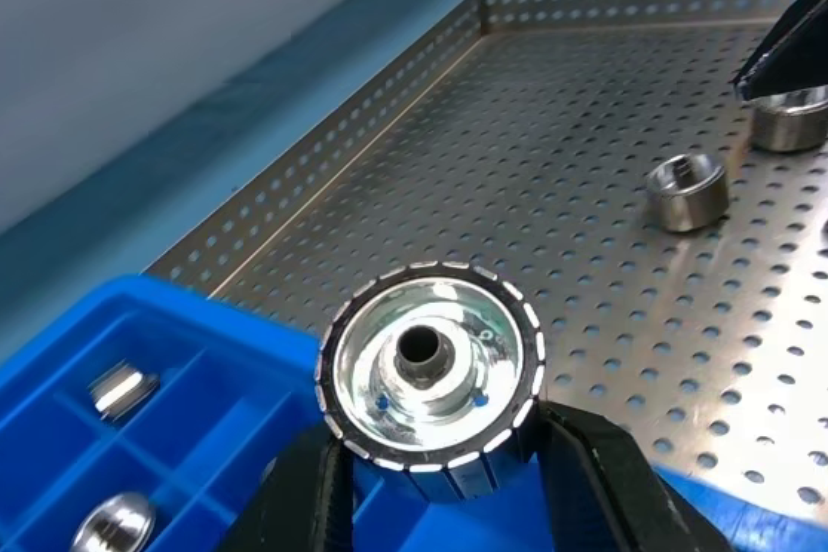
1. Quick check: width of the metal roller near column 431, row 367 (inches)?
The metal roller near column 431, row 367: about 1.5 inches.
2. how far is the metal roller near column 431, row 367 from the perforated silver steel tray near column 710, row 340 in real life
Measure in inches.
Around 8.1 inches.
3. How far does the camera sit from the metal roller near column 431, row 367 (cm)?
I'd estimate 9.5 centimetres.
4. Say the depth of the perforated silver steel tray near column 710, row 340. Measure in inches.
9.9 inches or so.
